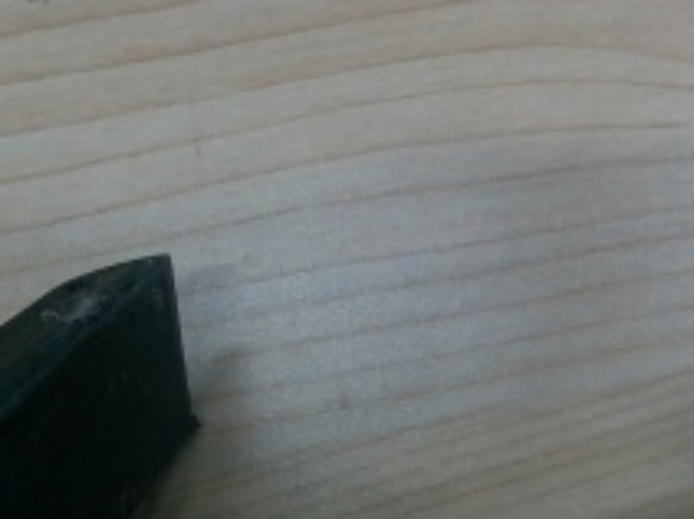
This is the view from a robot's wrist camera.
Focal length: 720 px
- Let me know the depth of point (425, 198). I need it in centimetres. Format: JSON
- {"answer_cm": 11.0}
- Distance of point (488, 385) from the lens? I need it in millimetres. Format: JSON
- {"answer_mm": 96}
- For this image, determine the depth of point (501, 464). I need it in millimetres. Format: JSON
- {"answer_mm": 91}
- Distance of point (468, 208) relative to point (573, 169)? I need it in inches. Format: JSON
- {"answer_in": 0.7}
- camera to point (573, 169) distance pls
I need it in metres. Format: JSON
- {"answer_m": 0.108}
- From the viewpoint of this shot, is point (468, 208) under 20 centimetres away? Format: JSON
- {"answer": true}
